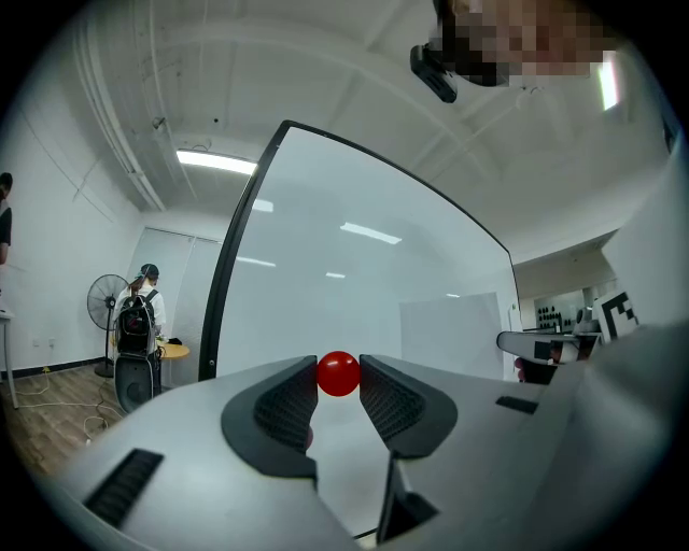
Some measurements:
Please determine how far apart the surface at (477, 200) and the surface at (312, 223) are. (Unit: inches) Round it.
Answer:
142
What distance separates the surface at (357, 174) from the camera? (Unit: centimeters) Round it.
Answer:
29
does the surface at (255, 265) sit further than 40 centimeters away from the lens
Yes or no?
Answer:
No.
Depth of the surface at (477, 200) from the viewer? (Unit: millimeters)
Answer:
2399
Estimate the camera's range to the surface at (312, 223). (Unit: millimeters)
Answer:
221
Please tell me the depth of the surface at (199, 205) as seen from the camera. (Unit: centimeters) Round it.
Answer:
210
